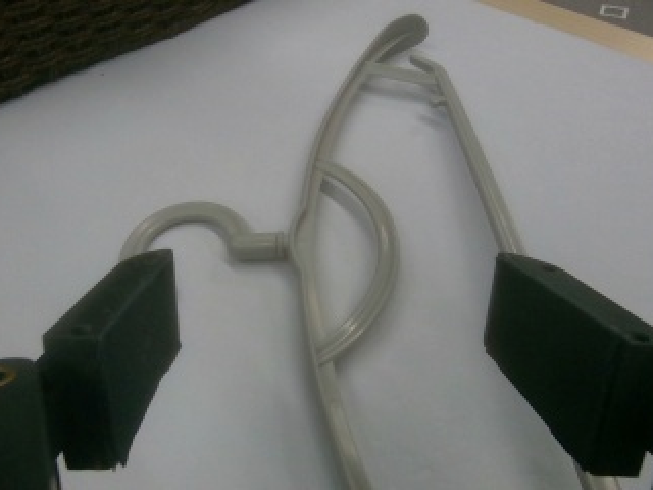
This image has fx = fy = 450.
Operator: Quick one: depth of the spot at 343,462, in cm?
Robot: Its depth is about 16.0 cm.
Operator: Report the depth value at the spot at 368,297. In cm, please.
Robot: The depth is 20.4 cm.
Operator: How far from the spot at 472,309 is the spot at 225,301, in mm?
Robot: approx 114 mm
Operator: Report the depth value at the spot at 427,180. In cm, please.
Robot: It's about 26.2 cm away.
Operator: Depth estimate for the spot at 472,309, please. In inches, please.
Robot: The spot at 472,309 sits about 8.2 in away.
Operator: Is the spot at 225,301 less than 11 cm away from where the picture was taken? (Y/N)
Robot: N
